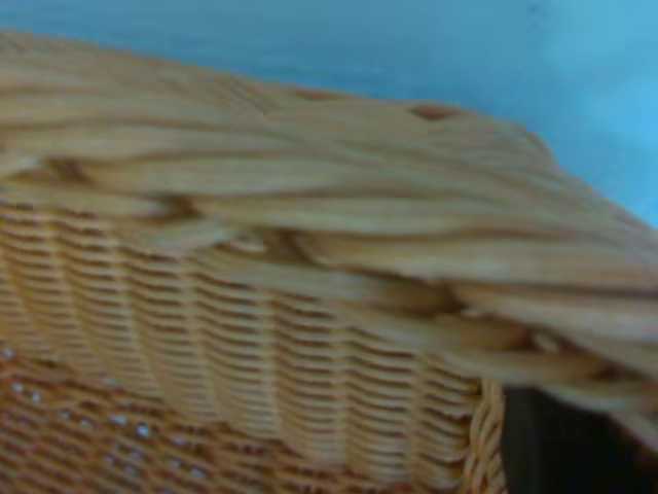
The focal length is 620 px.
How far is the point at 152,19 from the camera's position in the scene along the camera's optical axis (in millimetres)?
169

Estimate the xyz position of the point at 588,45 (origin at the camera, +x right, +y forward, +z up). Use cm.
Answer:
(5.4, 13.0, 4.2)

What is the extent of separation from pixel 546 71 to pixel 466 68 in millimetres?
17

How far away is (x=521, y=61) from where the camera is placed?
13.6cm

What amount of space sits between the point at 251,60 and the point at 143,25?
33 mm

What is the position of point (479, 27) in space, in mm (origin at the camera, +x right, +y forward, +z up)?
(34, 136, 49)

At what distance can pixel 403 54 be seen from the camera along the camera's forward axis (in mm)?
146

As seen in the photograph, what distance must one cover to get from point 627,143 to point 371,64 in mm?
60

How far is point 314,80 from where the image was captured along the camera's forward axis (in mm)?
158

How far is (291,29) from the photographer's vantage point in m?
0.155

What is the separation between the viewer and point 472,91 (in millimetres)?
143

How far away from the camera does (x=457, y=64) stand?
0.142 m

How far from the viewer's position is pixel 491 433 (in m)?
0.136

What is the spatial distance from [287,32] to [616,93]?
7.7 cm

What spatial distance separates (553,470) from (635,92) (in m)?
0.083

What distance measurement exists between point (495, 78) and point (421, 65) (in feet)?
0.056

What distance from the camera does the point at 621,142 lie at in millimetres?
136

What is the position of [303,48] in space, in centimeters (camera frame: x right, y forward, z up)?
(-0.5, 15.5, 5.0)
